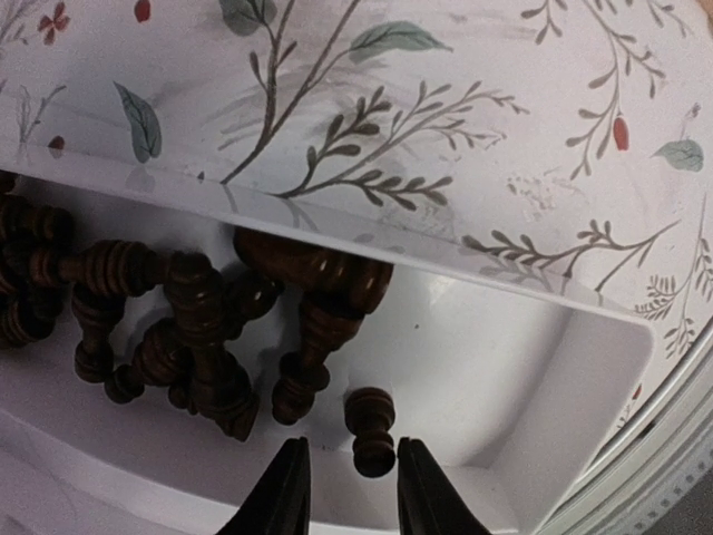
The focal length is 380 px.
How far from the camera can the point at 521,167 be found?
3.84 inches

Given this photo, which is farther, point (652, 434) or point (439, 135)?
point (652, 434)

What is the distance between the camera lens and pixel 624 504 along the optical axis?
0.479ft

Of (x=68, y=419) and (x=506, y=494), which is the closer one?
(x=68, y=419)

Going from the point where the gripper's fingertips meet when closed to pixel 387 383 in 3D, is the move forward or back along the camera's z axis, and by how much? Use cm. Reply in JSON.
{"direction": "forward", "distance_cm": 1.9}

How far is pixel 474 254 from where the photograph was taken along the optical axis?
3.98 inches

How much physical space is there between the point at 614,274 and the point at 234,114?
128 mm

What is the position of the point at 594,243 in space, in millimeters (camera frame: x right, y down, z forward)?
(76, -6, 104)

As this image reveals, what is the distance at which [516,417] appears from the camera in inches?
4.69

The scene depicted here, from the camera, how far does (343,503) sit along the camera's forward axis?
0.326 feet

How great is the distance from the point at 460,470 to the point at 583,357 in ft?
0.203

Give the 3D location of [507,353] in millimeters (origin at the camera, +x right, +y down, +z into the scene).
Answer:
(49, 29, 111)

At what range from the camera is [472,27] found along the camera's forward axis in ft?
0.283

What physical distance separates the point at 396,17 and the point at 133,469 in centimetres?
14.4

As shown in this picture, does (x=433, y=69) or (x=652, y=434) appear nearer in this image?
(x=433, y=69)

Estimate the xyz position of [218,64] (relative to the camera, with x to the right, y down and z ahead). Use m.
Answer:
(-0.036, -0.052, 0.087)

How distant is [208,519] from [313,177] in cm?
14.7

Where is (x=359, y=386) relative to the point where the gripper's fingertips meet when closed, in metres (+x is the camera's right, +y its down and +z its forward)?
(0.001, -0.014, 0.019)

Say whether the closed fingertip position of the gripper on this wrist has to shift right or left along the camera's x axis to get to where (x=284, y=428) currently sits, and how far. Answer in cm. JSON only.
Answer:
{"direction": "left", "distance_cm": 2.3}

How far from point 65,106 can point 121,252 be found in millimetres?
53

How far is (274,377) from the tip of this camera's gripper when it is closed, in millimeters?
34

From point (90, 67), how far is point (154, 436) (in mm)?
114

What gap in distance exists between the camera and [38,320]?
93mm

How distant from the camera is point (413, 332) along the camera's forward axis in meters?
0.108

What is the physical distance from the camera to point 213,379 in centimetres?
9.0
